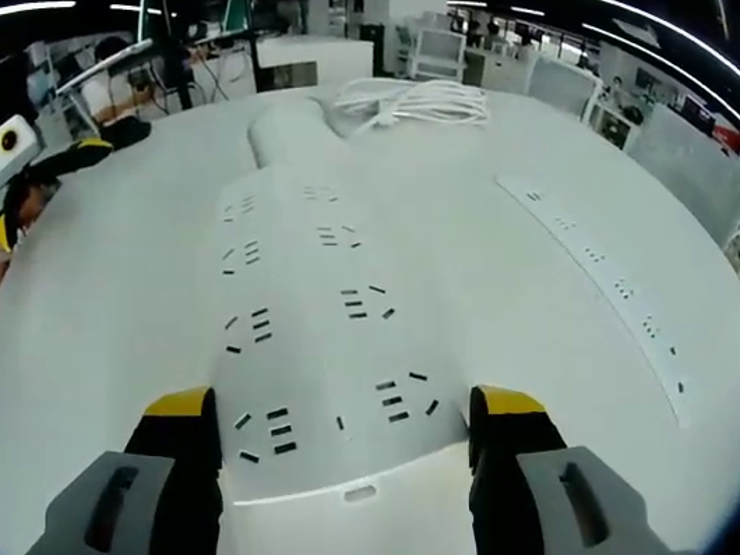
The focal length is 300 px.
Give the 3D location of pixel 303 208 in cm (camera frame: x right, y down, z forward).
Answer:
(-3.7, -3.9, 16.2)

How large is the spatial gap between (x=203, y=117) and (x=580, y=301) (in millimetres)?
555

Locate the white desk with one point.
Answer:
(81,350)

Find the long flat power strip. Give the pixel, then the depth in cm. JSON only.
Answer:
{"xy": [319, 322], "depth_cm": 11.2}

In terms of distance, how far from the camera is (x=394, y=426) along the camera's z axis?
0.088 meters

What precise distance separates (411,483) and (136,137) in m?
0.556

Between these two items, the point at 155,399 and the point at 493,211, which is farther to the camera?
the point at 493,211

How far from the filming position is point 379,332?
114mm

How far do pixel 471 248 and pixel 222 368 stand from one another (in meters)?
0.165

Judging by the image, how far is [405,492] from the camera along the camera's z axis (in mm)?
95

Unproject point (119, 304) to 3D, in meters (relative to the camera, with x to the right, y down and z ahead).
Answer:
(-0.161, 0.020, 0.139)

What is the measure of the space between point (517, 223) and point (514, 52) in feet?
14.432

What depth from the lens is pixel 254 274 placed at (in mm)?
128

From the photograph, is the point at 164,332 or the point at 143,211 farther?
the point at 143,211

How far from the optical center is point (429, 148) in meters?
0.299

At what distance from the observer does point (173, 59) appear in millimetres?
517

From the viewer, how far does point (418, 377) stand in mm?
103

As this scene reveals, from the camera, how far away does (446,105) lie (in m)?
0.340
